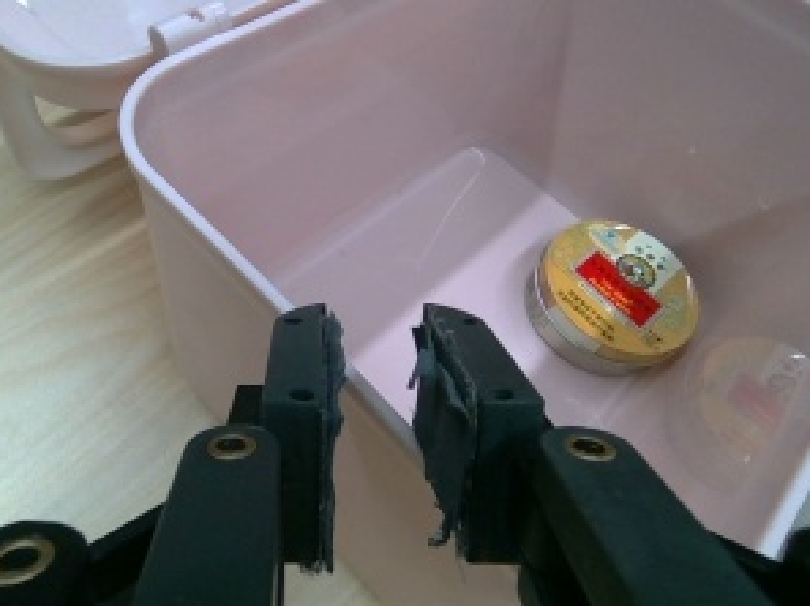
- the round gold tin real width: 6.8 centimeters
- closer: the white latch at (x=186, y=31) or the round gold tin: The white latch
